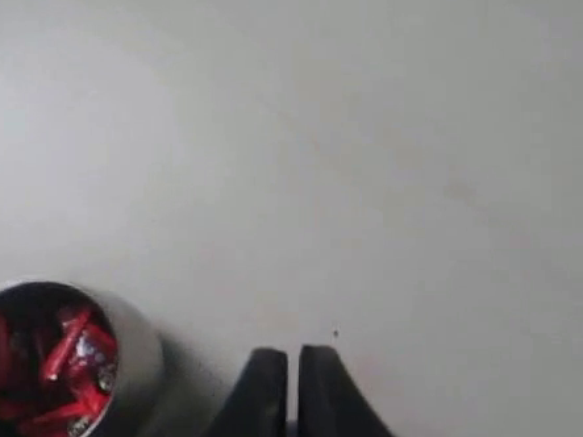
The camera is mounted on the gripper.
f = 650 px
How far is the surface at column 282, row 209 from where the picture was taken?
Approximately 32.4 cm.
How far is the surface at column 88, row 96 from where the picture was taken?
Approximately 34.9 cm.
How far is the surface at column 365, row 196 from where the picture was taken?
Approximately 32.4 cm.
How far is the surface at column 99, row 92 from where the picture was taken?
Approximately 34.9 cm.
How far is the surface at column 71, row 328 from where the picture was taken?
Approximately 25.1 cm.
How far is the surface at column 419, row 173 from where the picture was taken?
Approximately 32.7 cm.
